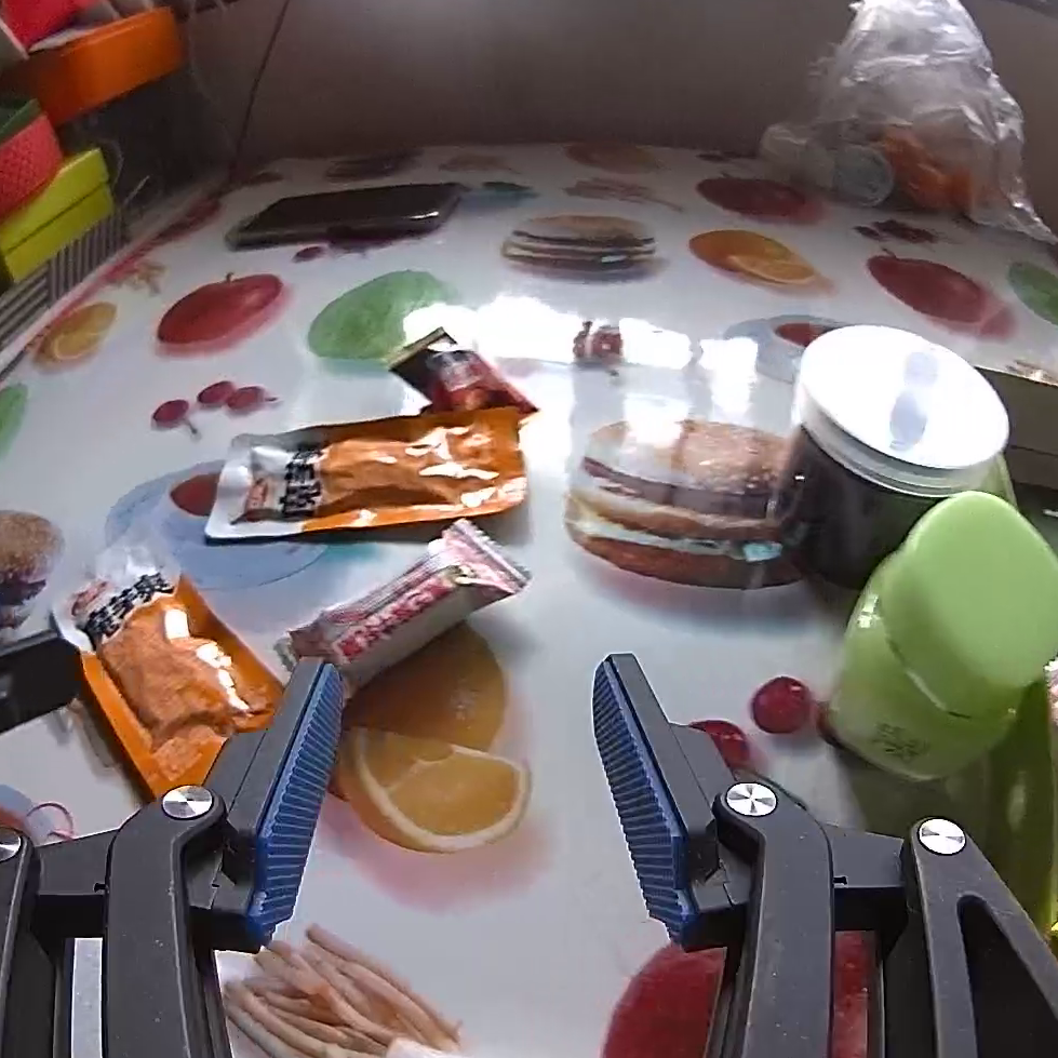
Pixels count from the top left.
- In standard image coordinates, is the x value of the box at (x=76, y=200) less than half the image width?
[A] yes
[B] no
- [A]
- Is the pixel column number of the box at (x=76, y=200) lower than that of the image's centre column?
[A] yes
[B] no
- [A]
